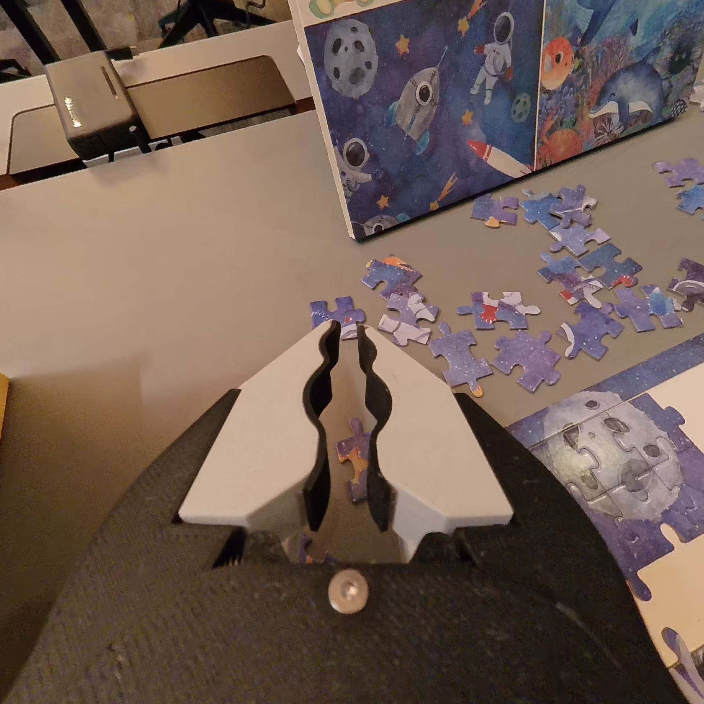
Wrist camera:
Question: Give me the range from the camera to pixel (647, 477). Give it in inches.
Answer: 6.4in or so.

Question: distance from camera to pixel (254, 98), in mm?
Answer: That's 329mm.

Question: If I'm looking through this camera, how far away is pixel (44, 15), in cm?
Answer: That's 204.5cm.

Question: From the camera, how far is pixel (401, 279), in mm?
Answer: I'd estimate 224mm.

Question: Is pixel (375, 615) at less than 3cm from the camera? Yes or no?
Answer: No

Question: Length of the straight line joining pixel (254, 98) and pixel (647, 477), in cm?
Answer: Close to 41.9cm.

